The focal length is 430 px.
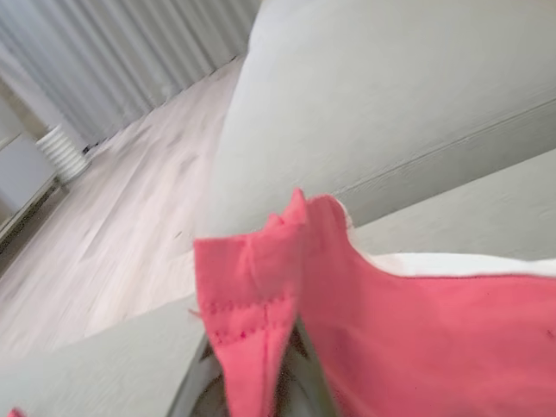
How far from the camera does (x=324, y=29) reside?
0.941 meters

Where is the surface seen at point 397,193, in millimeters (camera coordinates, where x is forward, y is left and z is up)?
(464, -126, 14)

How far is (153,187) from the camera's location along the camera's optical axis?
80.32 inches

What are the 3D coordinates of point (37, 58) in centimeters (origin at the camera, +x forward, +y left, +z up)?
(351.7, 197.0, 123.1)

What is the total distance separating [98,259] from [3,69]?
100.48 inches

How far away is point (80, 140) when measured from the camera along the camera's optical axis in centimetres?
388.0

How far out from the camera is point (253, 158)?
0.608 metres

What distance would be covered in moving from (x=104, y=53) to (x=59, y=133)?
0.823 m

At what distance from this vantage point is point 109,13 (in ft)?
11.032

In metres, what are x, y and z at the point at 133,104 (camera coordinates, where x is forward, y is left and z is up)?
(3.726, 1.247, 0.887)

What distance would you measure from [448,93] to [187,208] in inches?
48.88

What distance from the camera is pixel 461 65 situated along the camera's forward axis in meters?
0.512

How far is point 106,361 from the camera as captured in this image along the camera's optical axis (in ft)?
1.191

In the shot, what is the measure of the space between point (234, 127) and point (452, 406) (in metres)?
0.679

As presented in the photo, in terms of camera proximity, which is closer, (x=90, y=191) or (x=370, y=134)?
(x=370, y=134)

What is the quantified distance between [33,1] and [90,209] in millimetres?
2028

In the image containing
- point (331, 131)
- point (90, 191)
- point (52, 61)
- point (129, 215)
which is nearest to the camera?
point (331, 131)

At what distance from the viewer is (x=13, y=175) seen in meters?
2.546

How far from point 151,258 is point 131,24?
103.68 inches

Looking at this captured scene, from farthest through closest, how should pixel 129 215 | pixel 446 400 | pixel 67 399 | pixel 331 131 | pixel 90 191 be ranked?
1. pixel 90 191
2. pixel 129 215
3. pixel 331 131
4. pixel 67 399
5. pixel 446 400

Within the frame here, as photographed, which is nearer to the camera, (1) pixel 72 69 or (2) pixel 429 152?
(2) pixel 429 152

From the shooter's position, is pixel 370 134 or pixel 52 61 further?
pixel 52 61

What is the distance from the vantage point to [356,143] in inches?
19.73
